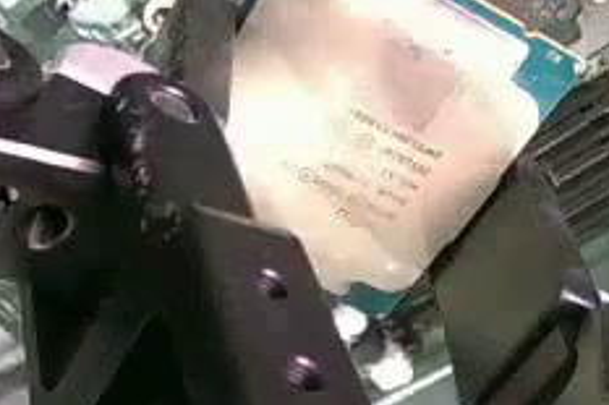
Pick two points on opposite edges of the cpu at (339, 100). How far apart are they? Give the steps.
True size ≈ 4.2 cm
Edges: (237, 38), (489, 192)
Size in pixels = √((489 - 237)² + (192 - 38)²) = 295 px
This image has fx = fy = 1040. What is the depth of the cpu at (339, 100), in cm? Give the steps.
Depth = focal length × true size / size in pixels = 1040 × 4.2 / 295 = 14.8 cm
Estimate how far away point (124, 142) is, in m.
0.105
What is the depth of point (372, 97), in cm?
14.0
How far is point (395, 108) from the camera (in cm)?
14.1
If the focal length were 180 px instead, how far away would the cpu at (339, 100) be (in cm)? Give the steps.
Depth = focal length × true size / size in pixels = 180 × 4.2 / 295 = 2.6 cm
